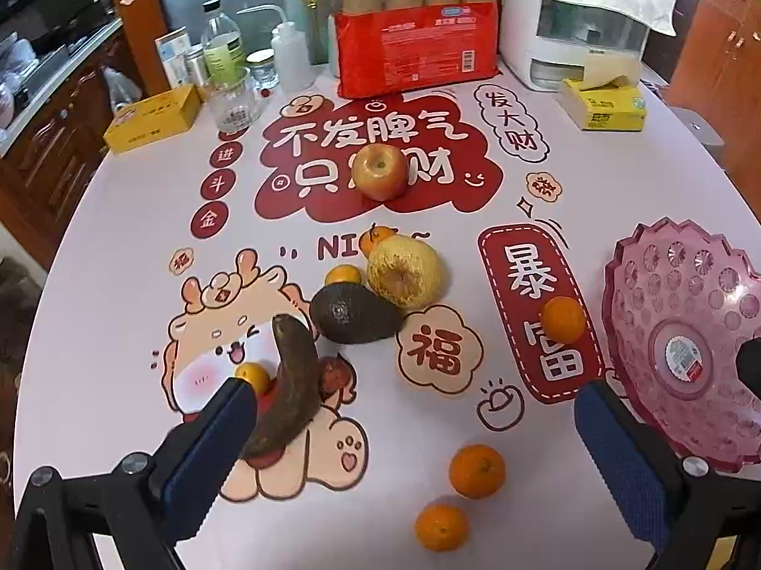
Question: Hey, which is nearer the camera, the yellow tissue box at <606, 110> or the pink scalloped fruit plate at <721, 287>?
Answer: the pink scalloped fruit plate

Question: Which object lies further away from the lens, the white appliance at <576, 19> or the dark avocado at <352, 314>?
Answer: the white appliance

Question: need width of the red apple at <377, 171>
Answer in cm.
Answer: 6.6cm

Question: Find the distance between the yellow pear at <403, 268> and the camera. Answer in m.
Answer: 0.332m

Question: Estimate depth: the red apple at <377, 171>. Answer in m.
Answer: 0.423m

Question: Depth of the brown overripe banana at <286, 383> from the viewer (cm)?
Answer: 28.7cm

